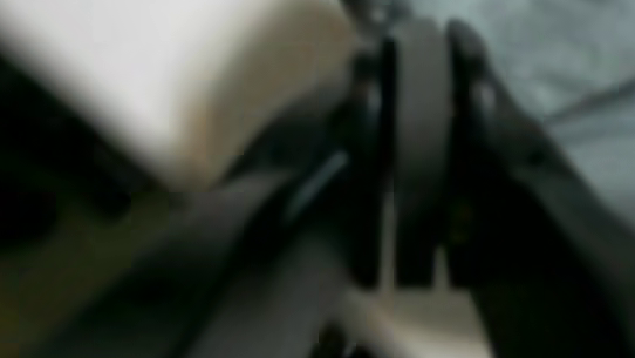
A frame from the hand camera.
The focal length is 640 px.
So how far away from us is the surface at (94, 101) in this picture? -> 19.3cm.
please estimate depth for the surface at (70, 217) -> 94.5cm.
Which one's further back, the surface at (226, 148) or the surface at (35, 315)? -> The surface at (35, 315).
